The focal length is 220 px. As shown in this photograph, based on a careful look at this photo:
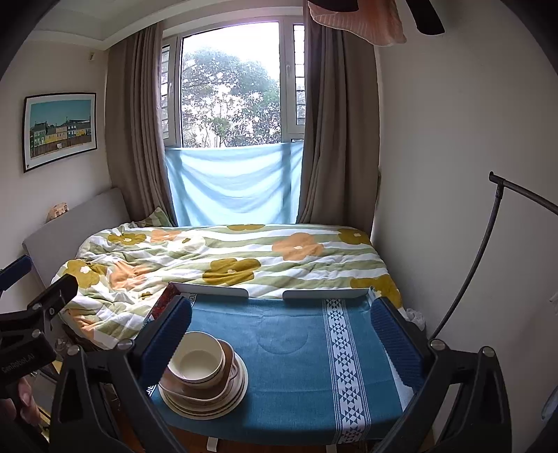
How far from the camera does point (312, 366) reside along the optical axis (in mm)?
423

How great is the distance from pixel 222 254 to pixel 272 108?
118.8 cm

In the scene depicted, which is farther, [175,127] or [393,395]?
[175,127]

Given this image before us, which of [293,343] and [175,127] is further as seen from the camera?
[175,127]

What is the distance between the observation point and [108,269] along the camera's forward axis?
93.6cm

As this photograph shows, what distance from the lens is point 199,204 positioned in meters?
1.772

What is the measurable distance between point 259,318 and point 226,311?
4.04 inches

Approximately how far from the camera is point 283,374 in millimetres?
407

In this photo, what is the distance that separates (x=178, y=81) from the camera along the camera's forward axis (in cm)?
131.7

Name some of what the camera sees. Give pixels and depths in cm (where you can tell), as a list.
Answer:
- flowered quilt (243, 258): 118.3 cm
- window (230, 87)
- blue patterned cloth (296, 383): 38.5 cm

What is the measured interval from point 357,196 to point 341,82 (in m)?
0.839

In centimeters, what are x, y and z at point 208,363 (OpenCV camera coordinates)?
(-14.7, 26.1, 37.0)

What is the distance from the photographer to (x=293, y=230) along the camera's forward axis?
1405mm

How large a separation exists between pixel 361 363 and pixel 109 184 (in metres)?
2.119

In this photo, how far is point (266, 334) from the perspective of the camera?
1.704 ft

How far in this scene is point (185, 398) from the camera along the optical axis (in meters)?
0.273

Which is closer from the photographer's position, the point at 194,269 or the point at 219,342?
the point at 219,342

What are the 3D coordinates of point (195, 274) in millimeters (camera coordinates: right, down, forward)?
(-436, 192, 1036)
